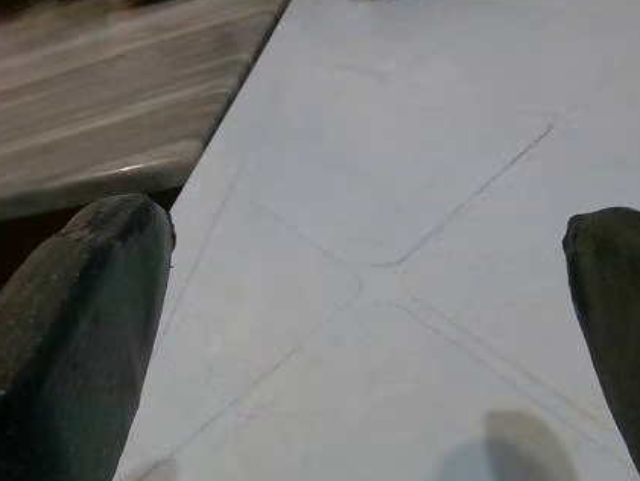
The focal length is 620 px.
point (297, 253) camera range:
215 mm
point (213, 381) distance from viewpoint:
175 mm
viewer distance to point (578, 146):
220 mm
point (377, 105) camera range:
299 mm
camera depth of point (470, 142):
244 mm
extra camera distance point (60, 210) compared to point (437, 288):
160 mm
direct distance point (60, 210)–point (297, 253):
186 mm
